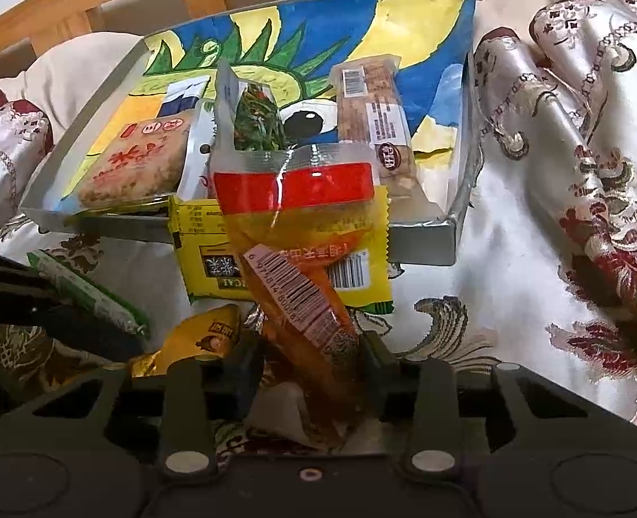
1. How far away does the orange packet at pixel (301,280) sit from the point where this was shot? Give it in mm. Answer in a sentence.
The camera sees the orange packet at pixel (301,280) at a depth of 126 mm.
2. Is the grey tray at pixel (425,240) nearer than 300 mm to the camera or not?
yep
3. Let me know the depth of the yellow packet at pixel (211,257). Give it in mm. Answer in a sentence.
Relative to the camera, the yellow packet at pixel (211,257) sits at a depth of 201 mm.
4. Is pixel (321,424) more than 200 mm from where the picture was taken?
nope
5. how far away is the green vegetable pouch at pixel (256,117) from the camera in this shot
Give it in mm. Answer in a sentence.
The photo places the green vegetable pouch at pixel (256,117) at a depth of 228 mm.
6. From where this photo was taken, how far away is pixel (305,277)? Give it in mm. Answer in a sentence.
The depth at pixel (305,277) is 126 mm.
